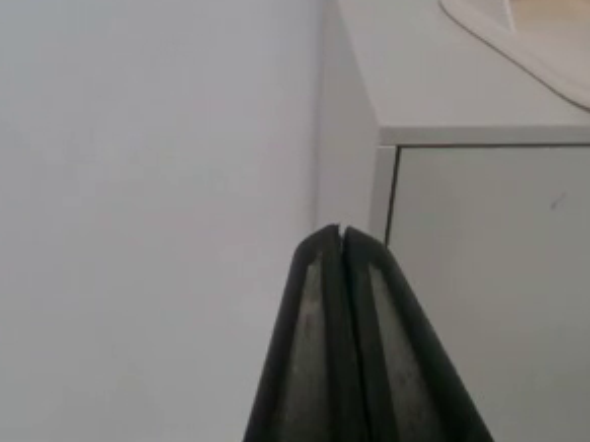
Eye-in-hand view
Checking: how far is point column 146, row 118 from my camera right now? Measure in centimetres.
65.3 cm

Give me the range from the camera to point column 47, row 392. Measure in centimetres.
84.6 cm

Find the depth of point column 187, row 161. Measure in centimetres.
67.5 cm

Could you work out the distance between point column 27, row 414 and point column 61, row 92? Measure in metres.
0.474 m

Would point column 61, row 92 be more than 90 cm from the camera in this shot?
Nope

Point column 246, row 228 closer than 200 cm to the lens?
Yep

